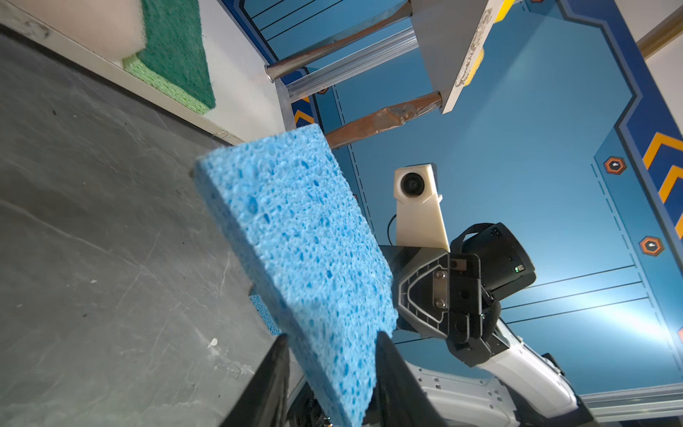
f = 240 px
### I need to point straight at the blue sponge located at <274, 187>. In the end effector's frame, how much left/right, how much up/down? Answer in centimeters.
2.4 left; 5.3 up

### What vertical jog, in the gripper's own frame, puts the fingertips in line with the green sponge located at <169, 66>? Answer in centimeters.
9.8 up

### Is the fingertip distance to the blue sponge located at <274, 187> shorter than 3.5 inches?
Yes.

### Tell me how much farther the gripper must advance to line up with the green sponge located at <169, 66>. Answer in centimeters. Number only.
15.2

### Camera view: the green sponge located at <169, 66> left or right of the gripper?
left

